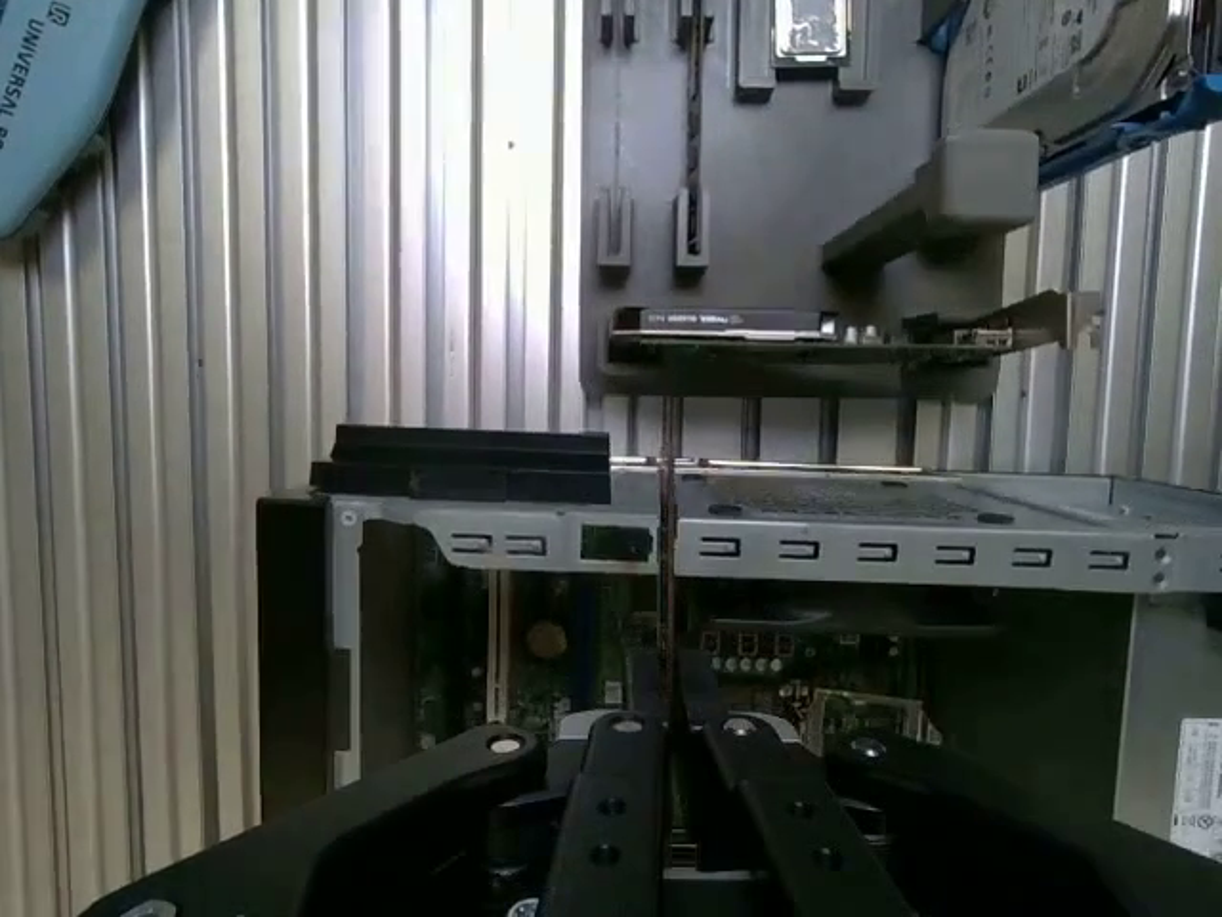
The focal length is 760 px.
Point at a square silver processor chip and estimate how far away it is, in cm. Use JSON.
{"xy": [808, 46], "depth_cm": 34.0}
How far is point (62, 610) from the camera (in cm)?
38.2
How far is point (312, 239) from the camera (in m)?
0.366
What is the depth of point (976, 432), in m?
0.377
